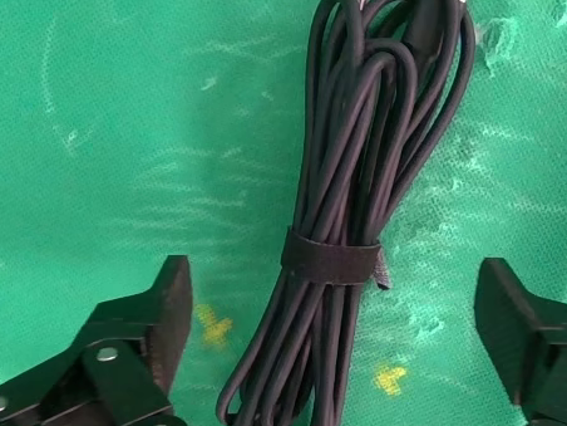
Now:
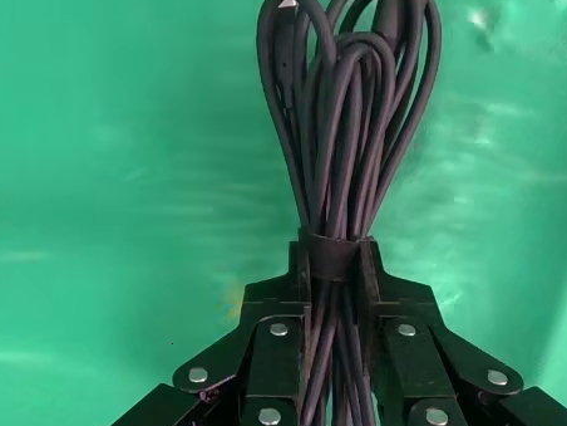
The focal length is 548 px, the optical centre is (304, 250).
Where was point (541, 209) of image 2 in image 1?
[531, 240]
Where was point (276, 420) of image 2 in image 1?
on the gripper
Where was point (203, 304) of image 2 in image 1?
hidden
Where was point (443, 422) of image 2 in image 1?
on the gripper
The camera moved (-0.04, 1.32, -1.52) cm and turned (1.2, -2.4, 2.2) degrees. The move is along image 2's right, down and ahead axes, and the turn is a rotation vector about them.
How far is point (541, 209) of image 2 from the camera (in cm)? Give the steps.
Match in image 1: (531, 240)
Lens distortion: small
Corrected for the turn = (531, 240) rotated by (-1.2, 2.4, -2.2) degrees = (558, 242)
Parallax in y = 242 - 209 = 33 px
Pixels from centre = 242 - 250 = -8 px
Depth = (focal length × move down - pixels from centre × move ahead) / parallax = (548 × 1.32 - (-8) × (-1.52)) / 33 = (723.36 - 12.16) / 33 = 711.2 / 33 = 21.6 cm
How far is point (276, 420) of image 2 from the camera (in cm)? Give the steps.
Match in image 1: it moves with the camera, so can't triangulate
Depth ≈ 9.3 cm
